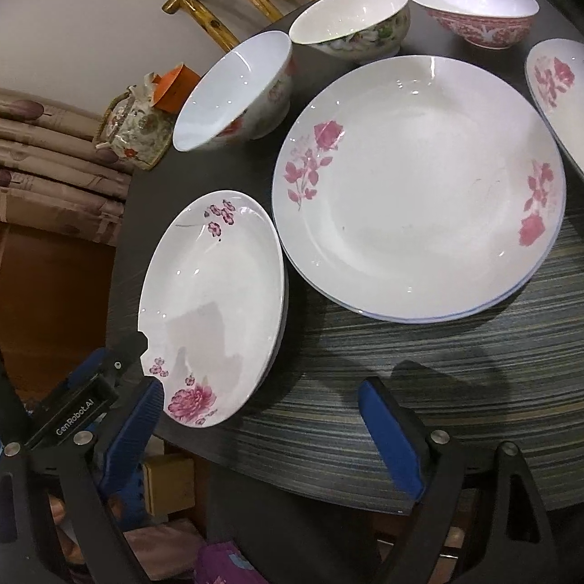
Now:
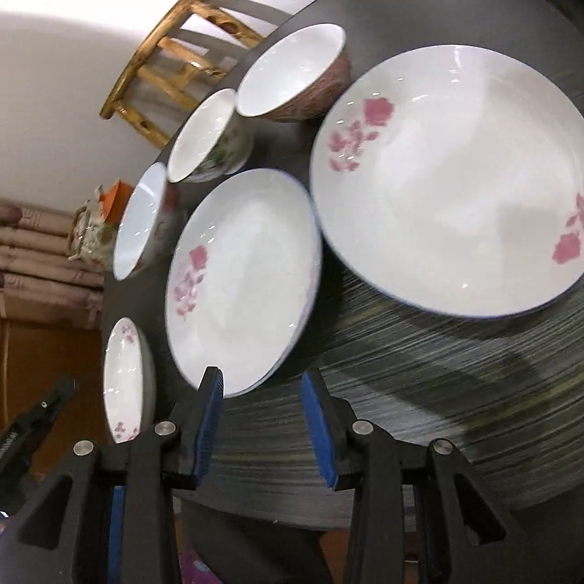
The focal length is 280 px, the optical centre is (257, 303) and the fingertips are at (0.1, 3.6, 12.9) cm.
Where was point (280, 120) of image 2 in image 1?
[464, 29]
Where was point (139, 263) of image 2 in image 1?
[231, 127]
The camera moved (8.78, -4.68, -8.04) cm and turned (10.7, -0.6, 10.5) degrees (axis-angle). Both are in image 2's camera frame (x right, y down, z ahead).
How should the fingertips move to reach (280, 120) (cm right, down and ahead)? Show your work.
In image 1: (464, 29)
Lens distortion: too large to triangulate
Estimated depth ≈ 18.5 cm
Right of the camera ≈ 1.8 cm
Down from the camera ≈ -14.4 cm
From the fingertips = (right, down, depth) - fingertips = (1.8, -14.4, 18.5) - (0.1, 3.6, 12.9) = (1.7, -18.0, 5.6) cm
Between the fingers? no
